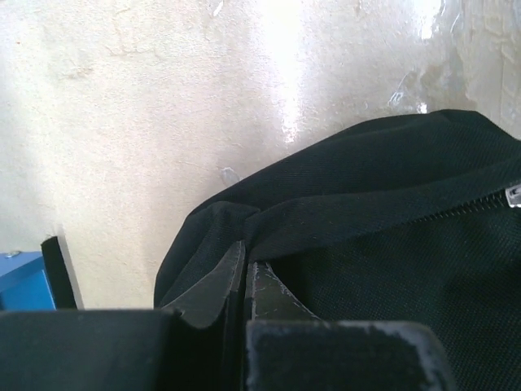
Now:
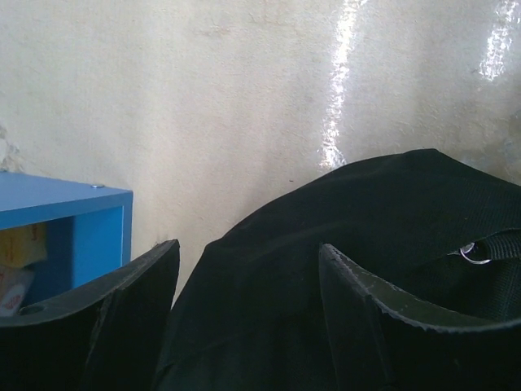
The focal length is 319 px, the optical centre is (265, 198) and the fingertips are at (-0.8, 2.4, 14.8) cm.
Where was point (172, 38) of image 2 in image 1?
[38, 88]
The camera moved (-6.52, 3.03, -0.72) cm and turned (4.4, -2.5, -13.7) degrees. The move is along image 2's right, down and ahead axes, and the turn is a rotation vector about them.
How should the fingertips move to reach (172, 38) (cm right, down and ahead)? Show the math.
Match in image 1: (38, 88)
Lens distortion: small
Without the rotation = (38, 88) rotated by (-4.4, 2.5, 13.7) degrees = (92, 71)
Disparity in x = 92 - 172 = -80 px
Pixels from centre = 92 - 265 = -173 px
Depth = (focal length * move right - pixels from centre * move ahead) / disparity = (319 * (-6.52) - (-173) * (-0.72)) / (-80) = (-2079.88 - 124.56) / (-80) = -2204.44 / (-80) = 27.6 cm
Right of the camera = (x - centre x) * depth / focal length = (172 - 265) * 27.6 / 319 = -8.0 cm
Down from the camera = (y - centre y) * depth / focal length = (38 - 198) * 27.6 / 319 = -13.8 cm
Offset = (right, down, depth) - fingertips = (-8.0, -13.8, 27.6) - (-0.8, 2.4, 14.8) = (-7.2, -16.2, 12.8) cm
Would closing now pinch that exact spot? no
